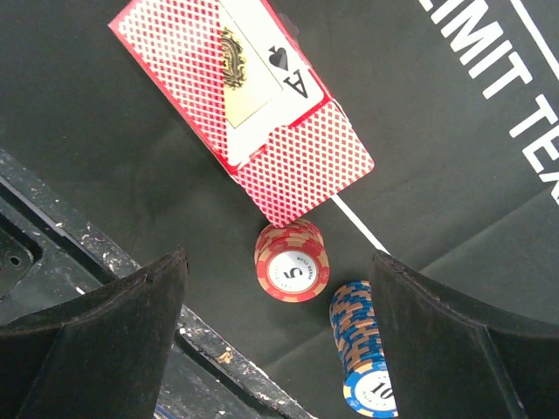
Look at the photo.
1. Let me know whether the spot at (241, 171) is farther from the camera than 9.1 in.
nope
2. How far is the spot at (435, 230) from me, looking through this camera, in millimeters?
207 mm
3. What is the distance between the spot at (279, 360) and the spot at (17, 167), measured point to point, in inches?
8.7 in
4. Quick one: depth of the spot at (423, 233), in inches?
8.2 in
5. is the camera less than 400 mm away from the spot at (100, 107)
yep
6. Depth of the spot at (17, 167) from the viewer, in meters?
0.215 m
